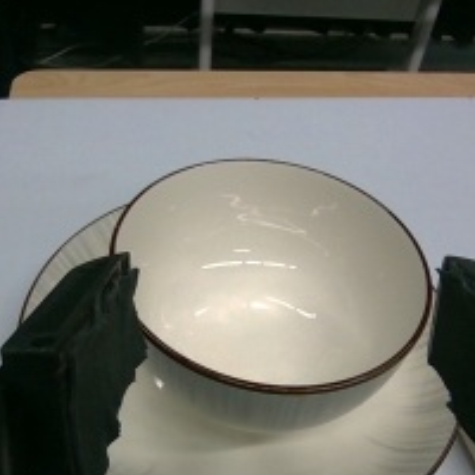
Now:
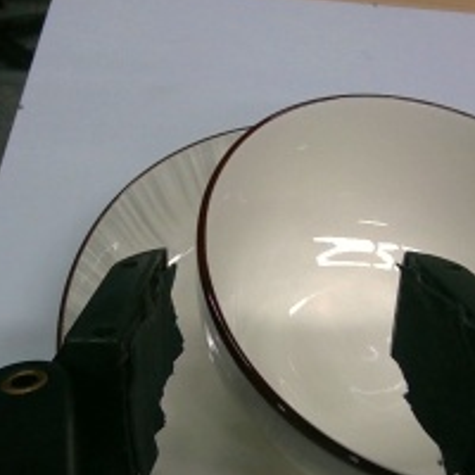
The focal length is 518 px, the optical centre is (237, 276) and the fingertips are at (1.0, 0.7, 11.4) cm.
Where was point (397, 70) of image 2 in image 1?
[276, 143]
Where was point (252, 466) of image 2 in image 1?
[198, 442]
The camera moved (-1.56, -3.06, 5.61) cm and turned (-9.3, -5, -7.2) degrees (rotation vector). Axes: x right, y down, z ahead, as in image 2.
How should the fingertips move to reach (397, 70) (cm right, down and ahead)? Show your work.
In image 1: (276, 143)
Lens distortion: small
With the camera's turn undone = (276, 143) rotated by (9.3, 5, 7.2) degrees = (349, 56)
Shift in x = 349 - 397 = -48 px
Pixels from centre = 349 - 237 = 112 px
Depth = (focal length · move right - pixels from centre · move ahead) / shift = (518 · (-1.56) - 112 · 5.61) / (-48) = (-808.08 - 628.32) / (-48) = -1436.4 / (-48) = 29.9 cm
Right of the camera = (x - centre x) · depth / focal length = (397 - 237) · 29.9 / 518 = 9.2 cm
Down from the camera = (y - centre y) · depth / focal length = (70 - 276) · 29.9 / 518 = -11.9 cm
From the fingertips = (right, down, depth) - fingertips = (9.2, -11.9, 29.9) - (1.0, 0.7, 11.4) = (8.2, -12.6, 18.5) cm
Would closing now pinch that exact spot? no
